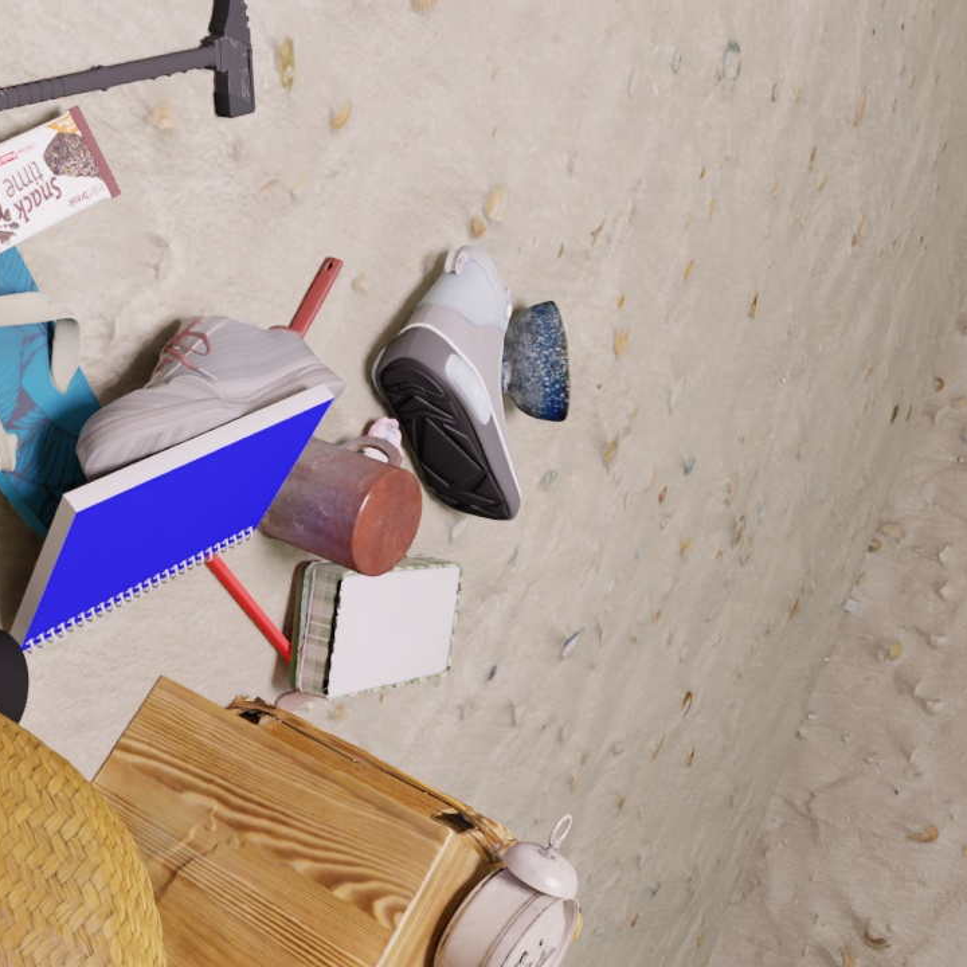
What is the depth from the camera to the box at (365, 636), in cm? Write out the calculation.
Edge pixels: (290, 628), (454, 628)
Real span across the view ≈ 14.5 cm
Span in the image = 454 - 290 = 164 px
Focal length ≈ 1230 px
Distance = focal length · real span / span in the image = 1230 · 14.5 / 164 = 108.8 cm
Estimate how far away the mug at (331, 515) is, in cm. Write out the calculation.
Edge pixels: (286, 478), (413, 541)
Real span across the view ≈ 11.1 cm
Span in the image = √((413 - 286)² + (541 - 478)²) = 142 px
Distance = focal length · real span / span in the image = 1230 · 11.1 / 142 = 96.1 cm
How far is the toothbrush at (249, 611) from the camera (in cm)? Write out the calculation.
Edge pixels: (209, 556), (290, 657)
Real span across the view ≈ 10.5 cm
Span in the image = √((290 - 209)² + (657 - 556)²) = 129 px
Distance = focal length · real span / span in the image = 1230 · 10.5 / 129 = 100.1 cm
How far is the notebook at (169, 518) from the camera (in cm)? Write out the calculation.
Edge pixels: (10, 632), (330, 393)
Real span across the view ≈ 26.3 cm
Span in the image = √((330 - 10)² + (632 - 393)²) = 399 px
Distance = focal length · real span / span in the image = 1230 · 26.3 / 399 = 81.1 cm
